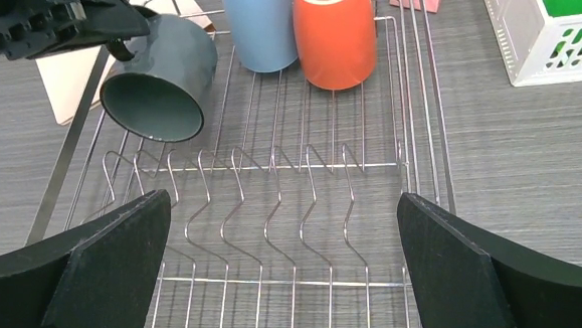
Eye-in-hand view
[request] Suppose the robot picks up the orange cup at <334, 8>, then the grey mug at <155, 94>. Which way does its hand move between the picks, left or right?
[reply] Left.
[request] If my eyes are on the grey mug at <155, 94> and I'm where the camera is, should I glance left or right to spot the light-blue cup at <258, 1>?
[reply] Right.
